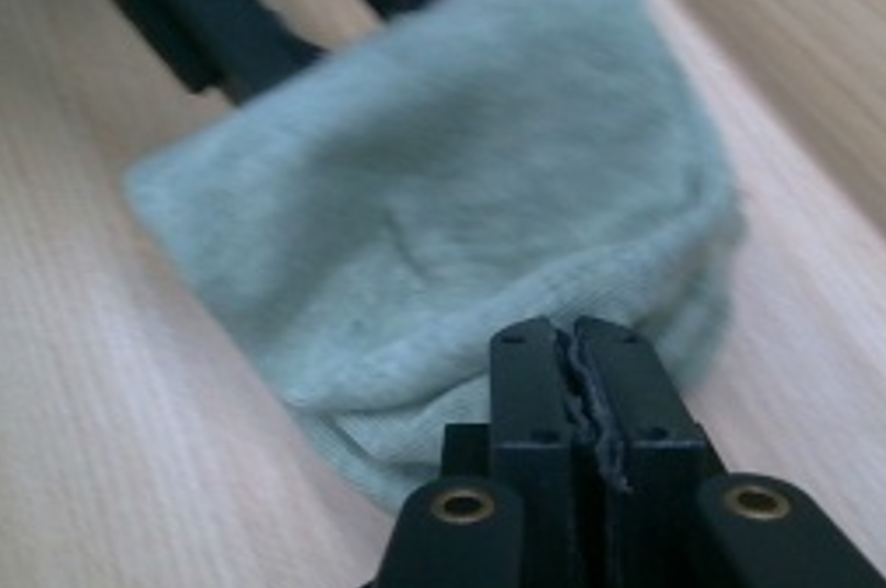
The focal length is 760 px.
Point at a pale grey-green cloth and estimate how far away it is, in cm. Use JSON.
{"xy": [474, 180], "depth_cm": 9.4}
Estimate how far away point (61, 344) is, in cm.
13.6
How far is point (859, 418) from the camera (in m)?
0.123
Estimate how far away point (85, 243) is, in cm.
14.3
